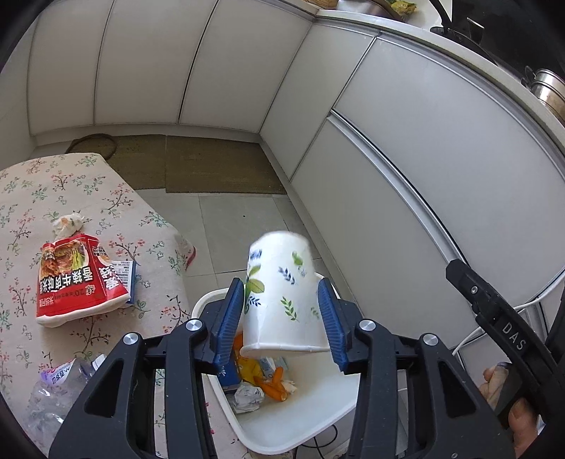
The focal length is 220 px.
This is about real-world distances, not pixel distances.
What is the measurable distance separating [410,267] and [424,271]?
0.036m

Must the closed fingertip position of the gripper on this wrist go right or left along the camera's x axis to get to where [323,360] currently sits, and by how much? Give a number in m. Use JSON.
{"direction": "right", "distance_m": 0.077}

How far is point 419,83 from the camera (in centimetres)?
34.1

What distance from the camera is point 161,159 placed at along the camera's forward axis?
0.729m

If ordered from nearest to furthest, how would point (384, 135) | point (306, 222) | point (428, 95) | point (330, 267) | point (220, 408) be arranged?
point (220, 408)
point (428, 95)
point (384, 135)
point (330, 267)
point (306, 222)

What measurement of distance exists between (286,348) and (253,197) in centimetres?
73.4

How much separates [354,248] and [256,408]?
464 mm

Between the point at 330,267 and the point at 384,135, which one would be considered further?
the point at 330,267

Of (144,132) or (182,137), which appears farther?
(182,137)

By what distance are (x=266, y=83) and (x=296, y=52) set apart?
0.641 feet

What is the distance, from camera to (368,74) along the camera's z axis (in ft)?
1.491

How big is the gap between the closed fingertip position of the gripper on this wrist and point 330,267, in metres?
0.595

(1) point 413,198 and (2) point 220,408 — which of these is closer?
(2) point 220,408

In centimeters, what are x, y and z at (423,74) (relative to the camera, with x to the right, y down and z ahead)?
(32.8, -36.2, 32.4)

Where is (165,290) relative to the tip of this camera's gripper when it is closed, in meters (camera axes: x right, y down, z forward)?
(-0.140, 0.036, 0.099)

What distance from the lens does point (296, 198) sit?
0.836 m

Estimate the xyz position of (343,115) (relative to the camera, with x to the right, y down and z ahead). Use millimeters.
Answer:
(178, -338, 556)

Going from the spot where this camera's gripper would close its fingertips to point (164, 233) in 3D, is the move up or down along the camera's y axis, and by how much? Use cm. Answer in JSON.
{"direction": "up", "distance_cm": 3.1}

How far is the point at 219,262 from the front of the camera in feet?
1.899

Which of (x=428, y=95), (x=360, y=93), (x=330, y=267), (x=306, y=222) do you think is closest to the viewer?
(x=428, y=95)

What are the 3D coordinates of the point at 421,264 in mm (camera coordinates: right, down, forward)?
(302, 74, 399)

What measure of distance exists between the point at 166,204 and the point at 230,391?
1.829 ft

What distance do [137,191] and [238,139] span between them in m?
0.579

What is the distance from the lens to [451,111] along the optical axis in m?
0.298

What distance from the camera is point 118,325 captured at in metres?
0.173

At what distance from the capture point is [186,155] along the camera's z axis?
2.625 ft

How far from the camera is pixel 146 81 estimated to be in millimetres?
560
